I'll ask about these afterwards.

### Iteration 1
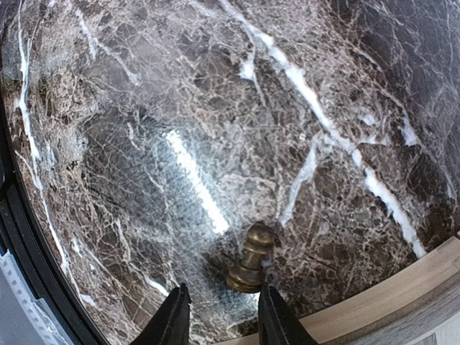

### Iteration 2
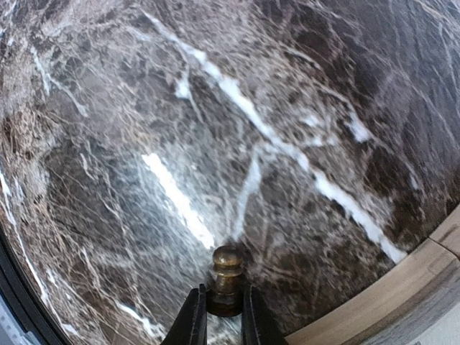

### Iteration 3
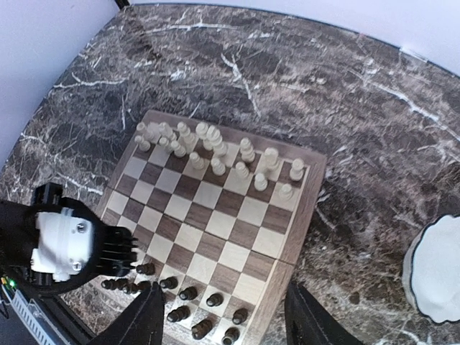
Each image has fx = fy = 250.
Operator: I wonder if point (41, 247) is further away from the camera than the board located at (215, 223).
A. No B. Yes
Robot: A
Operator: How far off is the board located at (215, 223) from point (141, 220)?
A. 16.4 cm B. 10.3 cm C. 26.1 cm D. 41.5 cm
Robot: B
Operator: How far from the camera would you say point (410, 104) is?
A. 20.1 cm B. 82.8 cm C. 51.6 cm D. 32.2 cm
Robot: D
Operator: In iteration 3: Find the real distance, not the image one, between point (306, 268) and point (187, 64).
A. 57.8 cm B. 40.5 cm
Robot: B
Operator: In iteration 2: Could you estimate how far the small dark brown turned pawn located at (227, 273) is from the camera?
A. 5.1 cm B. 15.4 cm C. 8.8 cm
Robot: C
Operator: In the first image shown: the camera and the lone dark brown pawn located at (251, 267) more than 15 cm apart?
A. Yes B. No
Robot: B
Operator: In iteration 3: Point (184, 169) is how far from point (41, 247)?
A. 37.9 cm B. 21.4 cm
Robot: B
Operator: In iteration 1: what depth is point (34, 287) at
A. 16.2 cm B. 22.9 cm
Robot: A
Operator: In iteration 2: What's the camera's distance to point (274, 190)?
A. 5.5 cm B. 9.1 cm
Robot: B
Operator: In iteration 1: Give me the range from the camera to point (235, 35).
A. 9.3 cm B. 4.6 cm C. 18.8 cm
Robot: A
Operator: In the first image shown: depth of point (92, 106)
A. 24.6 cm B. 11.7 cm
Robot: B
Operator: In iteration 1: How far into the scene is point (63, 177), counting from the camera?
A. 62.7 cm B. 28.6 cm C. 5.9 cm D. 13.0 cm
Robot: D
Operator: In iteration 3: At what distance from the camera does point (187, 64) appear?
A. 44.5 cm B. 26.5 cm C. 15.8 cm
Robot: A
